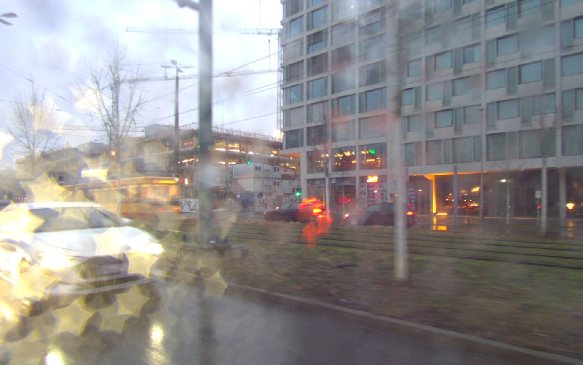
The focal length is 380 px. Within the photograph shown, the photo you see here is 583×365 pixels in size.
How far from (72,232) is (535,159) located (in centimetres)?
3498

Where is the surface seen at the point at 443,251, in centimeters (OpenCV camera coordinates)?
(368, 163, 906)

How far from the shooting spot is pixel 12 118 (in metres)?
19.4

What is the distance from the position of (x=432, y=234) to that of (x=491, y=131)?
24.2m

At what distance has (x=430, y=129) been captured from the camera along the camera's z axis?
37878 mm

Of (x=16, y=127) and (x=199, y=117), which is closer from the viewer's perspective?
(x=199, y=117)

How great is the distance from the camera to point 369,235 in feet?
46.1

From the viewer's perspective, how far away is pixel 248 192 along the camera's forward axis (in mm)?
71743

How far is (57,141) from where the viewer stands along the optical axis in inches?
792

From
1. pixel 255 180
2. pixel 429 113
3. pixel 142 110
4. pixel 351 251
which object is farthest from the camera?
pixel 255 180

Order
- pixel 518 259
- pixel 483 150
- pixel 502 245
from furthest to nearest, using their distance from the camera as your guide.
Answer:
pixel 483 150 → pixel 502 245 → pixel 518 259

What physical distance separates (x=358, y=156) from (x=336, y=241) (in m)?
35.2

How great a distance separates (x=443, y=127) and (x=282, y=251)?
1269 inches

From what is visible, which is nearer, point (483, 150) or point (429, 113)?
point (483, 150)

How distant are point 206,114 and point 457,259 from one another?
21.0ft

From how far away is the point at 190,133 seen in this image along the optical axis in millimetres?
79616

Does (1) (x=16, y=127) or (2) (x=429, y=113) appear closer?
(1) (x=16, y=127)

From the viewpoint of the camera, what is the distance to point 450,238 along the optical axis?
12675 millimetres

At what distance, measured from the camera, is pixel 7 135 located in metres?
19.3

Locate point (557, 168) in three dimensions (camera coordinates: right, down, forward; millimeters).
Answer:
(21900, -1124, 30517)

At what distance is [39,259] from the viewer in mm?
5642

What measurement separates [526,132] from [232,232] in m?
22.3

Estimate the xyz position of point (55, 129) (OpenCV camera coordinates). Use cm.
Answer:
(-1210, -266, 2003)
